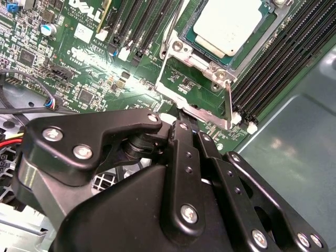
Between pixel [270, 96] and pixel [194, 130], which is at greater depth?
Pixel [270, 96]
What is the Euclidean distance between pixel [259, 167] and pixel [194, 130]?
Around 92 mm
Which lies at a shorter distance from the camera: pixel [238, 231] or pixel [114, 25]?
Pixel [238, 231]
